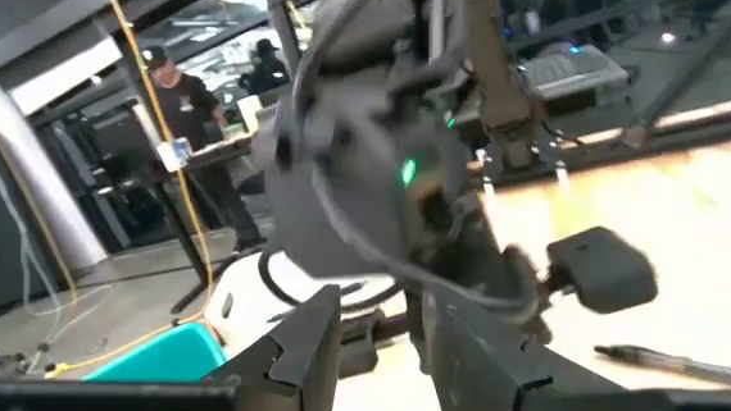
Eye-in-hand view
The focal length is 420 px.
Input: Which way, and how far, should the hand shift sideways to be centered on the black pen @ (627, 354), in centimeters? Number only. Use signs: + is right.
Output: +18.9
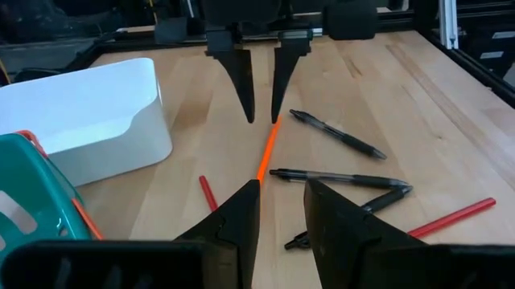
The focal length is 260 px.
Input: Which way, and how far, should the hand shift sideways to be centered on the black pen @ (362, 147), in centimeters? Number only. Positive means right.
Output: +10.9
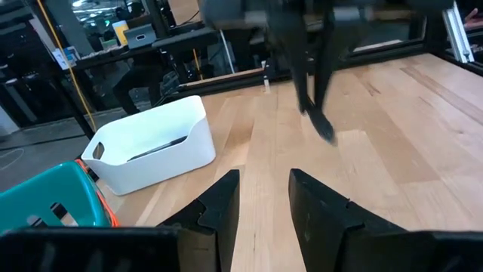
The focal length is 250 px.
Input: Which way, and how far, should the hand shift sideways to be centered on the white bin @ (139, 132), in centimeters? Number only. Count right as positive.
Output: -21.5
